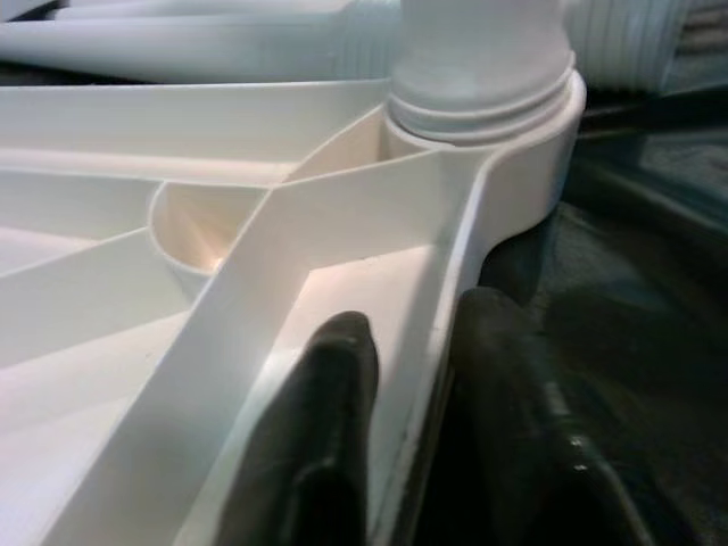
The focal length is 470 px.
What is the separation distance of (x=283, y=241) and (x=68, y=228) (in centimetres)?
11.5

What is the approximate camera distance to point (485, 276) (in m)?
0.141

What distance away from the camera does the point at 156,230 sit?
5.62 inches

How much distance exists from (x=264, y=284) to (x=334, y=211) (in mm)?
31

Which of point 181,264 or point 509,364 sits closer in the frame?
point 509,364

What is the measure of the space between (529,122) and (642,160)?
2.38 inches

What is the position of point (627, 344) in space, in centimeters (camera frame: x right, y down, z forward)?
(6.4, 1.7, 11.3)

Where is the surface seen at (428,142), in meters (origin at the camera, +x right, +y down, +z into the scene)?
(0.017, -0.036, 0.129)

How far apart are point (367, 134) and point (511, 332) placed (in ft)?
0.321

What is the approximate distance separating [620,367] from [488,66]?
0.078 m

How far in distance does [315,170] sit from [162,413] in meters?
0.083

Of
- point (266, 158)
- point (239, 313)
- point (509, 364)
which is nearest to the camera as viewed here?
point (509, 364)

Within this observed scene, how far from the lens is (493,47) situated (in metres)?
0.108

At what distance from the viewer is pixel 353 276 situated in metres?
0.148

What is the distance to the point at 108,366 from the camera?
153 mm

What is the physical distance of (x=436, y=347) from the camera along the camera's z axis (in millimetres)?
84

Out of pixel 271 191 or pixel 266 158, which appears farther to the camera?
pixel 266 158

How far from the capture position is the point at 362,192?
0.444 feet

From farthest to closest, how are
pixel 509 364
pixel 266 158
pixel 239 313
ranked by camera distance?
pixel 266 158 > pixel 239 313 > pixel 509 364

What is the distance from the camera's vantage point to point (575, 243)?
0.446 feet

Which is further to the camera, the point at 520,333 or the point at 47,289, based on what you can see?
the point at 47,289

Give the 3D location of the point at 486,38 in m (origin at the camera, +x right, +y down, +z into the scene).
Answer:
(0.028, -0.054, 0.107)

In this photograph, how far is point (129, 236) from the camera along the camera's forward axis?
14.0cm
